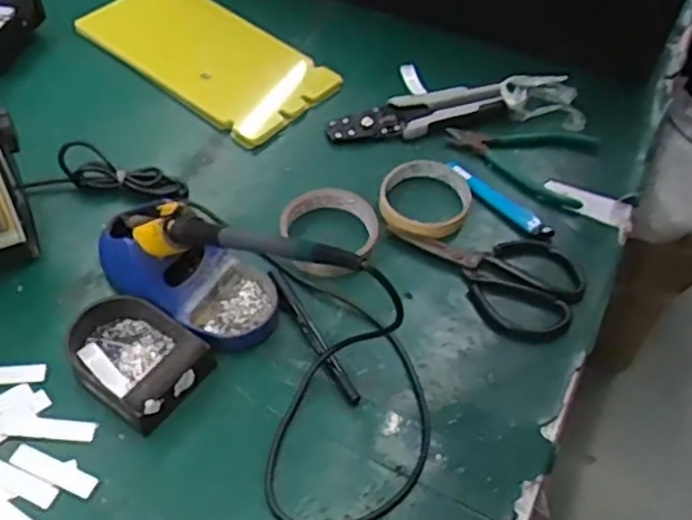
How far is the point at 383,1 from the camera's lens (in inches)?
30.70

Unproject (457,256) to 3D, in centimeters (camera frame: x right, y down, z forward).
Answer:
(9.5, -0.3, 62.4)

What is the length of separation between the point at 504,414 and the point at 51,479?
328 millimetres

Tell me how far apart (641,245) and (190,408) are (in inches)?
35.37

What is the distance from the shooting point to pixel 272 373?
1.849 feet

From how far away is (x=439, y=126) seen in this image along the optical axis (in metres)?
0.72

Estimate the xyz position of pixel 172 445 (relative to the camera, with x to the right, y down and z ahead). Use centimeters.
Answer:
(-12.5, 13.4, 52.5)

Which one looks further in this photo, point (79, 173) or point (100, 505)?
point (79, 173)

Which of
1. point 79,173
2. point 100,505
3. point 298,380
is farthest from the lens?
point 79,173

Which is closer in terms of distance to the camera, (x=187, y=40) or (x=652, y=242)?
(x=187, y=40)

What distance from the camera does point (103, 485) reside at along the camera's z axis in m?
0.50

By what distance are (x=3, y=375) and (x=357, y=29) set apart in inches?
19.73

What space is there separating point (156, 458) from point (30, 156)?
0.34 m

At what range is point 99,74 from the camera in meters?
0.76

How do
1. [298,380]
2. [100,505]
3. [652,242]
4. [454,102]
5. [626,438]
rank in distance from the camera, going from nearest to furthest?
[100,505]
[298,380]
[454,102]
[652,242]
[626,438]

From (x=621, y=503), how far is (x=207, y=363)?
3.650 ft

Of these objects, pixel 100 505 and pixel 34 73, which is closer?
pixel 100 505

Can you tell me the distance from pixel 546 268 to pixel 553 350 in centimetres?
7.8

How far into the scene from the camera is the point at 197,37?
762 mm

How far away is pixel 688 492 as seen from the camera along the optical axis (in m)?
1.36

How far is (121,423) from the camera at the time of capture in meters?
0.53

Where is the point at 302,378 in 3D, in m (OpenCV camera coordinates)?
(-0.033, 0.091, 0.559)

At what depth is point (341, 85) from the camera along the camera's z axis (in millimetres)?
746
